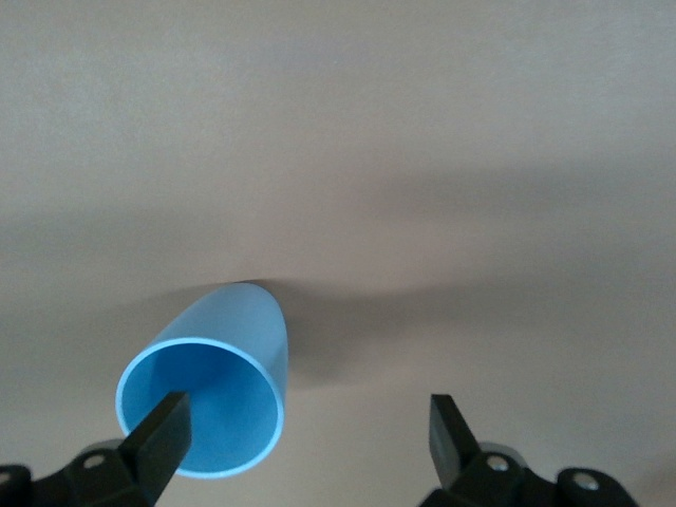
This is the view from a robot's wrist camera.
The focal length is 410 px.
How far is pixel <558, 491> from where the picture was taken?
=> approximately 10 cm
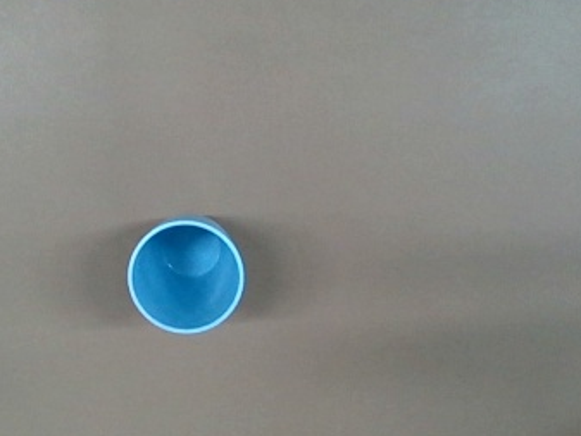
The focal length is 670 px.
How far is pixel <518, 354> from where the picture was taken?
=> approximately 59 cm
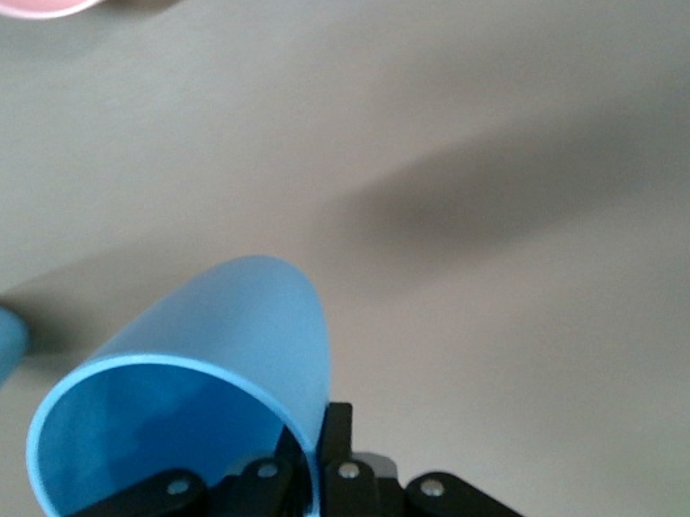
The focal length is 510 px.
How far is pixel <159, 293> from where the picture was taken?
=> approximately 39 cm
